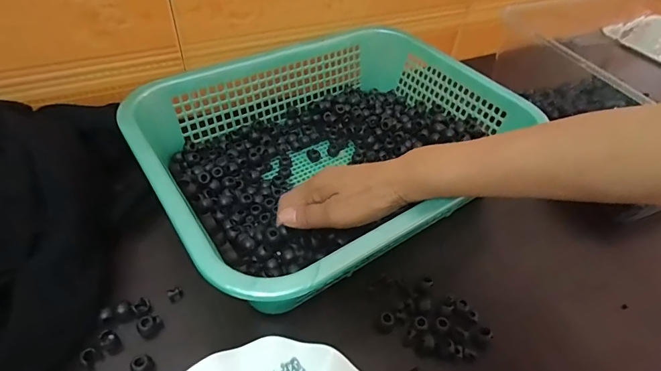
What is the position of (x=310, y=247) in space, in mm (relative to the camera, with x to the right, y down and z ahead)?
(-18, 58, 372)

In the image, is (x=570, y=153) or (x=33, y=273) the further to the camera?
(x=33, y=273)

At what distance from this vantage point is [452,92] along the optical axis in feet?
1.668

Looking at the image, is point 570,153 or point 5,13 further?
point 5,13

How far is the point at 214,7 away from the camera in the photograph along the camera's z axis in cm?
47.1

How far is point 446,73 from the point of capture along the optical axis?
0.507 meters

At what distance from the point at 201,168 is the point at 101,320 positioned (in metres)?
0.180

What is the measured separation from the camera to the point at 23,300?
1.007 ft

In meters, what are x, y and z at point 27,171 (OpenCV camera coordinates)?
(-0.269, -0.013, 0.353)

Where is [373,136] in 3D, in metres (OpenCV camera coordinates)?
(0.055, -0.062, 0.508)

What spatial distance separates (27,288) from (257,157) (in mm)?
245

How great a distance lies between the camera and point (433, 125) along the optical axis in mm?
489

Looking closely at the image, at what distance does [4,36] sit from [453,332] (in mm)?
530

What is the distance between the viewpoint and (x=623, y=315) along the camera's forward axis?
389 millimetres

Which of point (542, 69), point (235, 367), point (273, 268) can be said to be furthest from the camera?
point (542, 69)

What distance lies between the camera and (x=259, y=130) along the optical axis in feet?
1.649

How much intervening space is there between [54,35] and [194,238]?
1.000ft

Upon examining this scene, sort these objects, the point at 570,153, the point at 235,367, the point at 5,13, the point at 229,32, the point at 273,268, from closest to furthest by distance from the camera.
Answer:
the point at 570,153
the point at 235,367
the point at 273,268
the point at 5,13
the point at 229,32

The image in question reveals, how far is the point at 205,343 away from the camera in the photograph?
34.9 cm

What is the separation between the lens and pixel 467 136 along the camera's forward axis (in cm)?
47.4

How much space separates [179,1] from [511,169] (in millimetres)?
398

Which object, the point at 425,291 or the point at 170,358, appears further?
the point at 425,291

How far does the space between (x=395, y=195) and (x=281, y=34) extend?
32.0 centimetres
